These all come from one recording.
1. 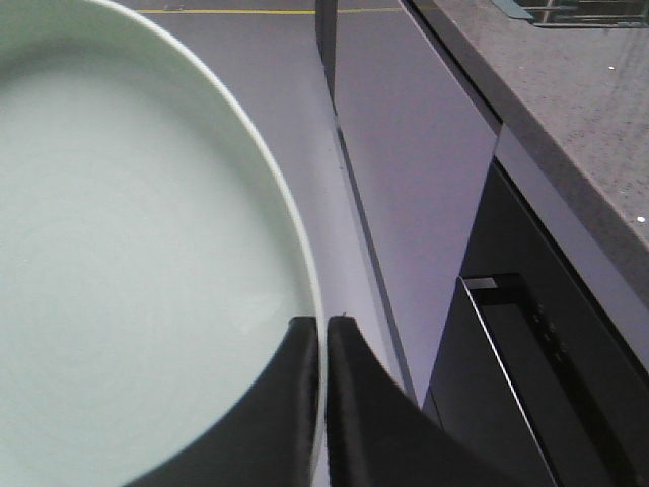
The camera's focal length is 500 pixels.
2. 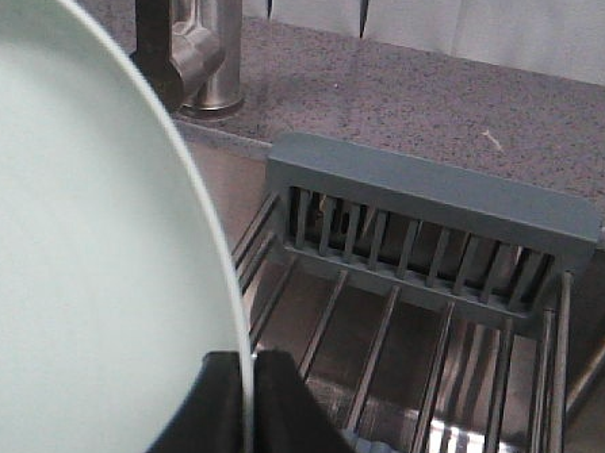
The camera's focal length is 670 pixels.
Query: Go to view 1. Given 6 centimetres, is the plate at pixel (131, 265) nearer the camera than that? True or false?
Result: false
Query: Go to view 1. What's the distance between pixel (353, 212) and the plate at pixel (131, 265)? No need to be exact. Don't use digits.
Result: one hundred fifty-seven centimetres
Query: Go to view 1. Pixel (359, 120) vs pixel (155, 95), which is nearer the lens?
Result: pixel (155, 95)
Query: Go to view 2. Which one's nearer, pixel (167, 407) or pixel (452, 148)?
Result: pixel (167, 407)
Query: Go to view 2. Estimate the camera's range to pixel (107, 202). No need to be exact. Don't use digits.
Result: fourteen centimetres
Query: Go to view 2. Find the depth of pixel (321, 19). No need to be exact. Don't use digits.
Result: fifty-six centimetres
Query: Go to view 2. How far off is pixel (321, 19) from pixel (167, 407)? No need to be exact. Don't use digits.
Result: forty-eight centimetres
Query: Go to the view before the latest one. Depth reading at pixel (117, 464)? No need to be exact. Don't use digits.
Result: fifteen centimetres
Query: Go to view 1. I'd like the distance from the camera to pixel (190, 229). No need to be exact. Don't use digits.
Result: fifteen centimetres
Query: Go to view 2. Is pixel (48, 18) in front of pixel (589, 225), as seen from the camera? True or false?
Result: true
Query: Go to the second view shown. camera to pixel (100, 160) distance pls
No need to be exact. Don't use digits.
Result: fourteen centimetres
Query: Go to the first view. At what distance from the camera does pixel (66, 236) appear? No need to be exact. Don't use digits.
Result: fifteen centimetres
